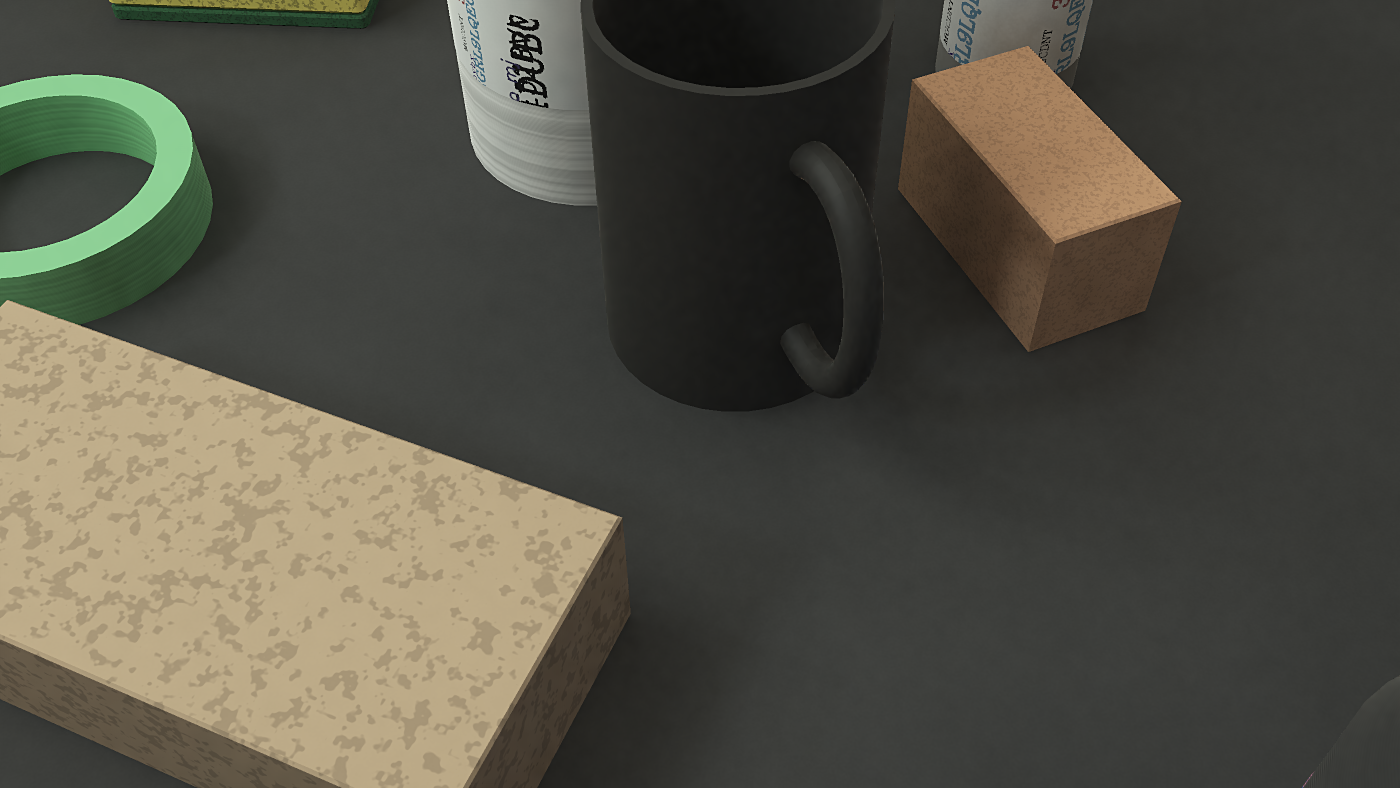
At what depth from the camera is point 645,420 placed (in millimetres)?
415

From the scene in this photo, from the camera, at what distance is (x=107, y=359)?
372mm

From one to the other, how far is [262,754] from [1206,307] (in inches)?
12.04

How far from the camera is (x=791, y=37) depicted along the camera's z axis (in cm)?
40.2

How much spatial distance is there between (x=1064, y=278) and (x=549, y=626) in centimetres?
18.7

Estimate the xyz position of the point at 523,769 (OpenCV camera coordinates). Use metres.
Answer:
(-0.041, 0.086, 0.326)

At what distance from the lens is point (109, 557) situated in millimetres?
331

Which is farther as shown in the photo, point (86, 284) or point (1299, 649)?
point (86, 284)

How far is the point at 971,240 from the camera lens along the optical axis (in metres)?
0.441

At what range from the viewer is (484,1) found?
0.425 metres

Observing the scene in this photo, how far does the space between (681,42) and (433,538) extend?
16.2 centimetres

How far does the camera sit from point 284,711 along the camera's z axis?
305 millimetres

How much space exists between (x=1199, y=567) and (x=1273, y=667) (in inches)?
1.28

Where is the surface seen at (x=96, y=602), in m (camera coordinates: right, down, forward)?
(-0.138, 0.048, 0.323)

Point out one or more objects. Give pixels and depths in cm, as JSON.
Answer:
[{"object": "mug", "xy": [739, 192], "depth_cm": 35.2}]

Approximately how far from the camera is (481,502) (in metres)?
0.341

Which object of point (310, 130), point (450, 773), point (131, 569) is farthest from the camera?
point (310, 130)

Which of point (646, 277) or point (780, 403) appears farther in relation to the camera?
point (780, 403)
